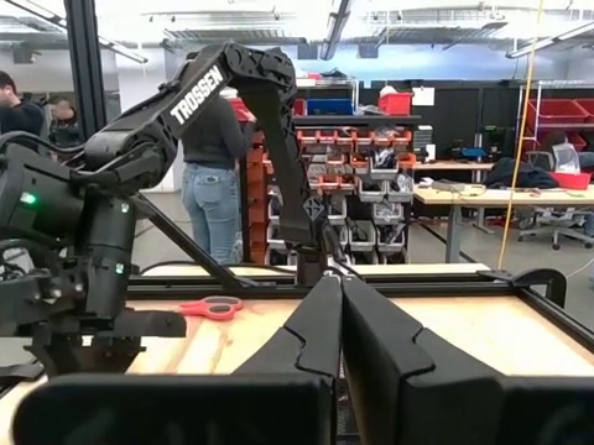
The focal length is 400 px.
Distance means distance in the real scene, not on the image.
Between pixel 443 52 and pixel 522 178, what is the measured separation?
2908 millimetres

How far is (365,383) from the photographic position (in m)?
0.076

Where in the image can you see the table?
(253,345)

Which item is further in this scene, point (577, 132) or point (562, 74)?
point (562, 74)

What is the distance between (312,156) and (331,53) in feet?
10.364

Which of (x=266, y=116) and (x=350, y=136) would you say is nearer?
(x=266, y=116)

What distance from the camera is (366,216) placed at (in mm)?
2282

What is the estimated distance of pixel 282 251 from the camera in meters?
2.406

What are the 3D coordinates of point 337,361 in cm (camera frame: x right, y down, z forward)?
(0.6, 2.2, 6.4)

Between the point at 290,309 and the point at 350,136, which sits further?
the point at 350,136

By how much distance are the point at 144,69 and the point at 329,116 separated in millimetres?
3655

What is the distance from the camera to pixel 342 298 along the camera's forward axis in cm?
8.8

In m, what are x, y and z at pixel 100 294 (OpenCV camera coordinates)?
(-0.165, 0.061, 0.336)

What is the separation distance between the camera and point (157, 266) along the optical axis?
2.836 feet

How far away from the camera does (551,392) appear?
33 mm

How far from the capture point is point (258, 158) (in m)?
2.446

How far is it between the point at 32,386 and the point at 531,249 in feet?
12.745

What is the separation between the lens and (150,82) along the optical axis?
4.915 meters
